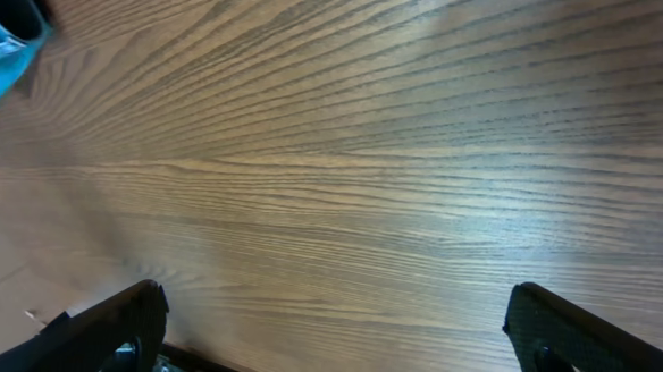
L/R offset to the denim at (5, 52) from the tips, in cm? Left: 31.9 cm.
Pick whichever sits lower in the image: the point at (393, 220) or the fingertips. The fingertips.
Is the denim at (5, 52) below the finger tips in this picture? No.
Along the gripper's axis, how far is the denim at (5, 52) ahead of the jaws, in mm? 289 mm.
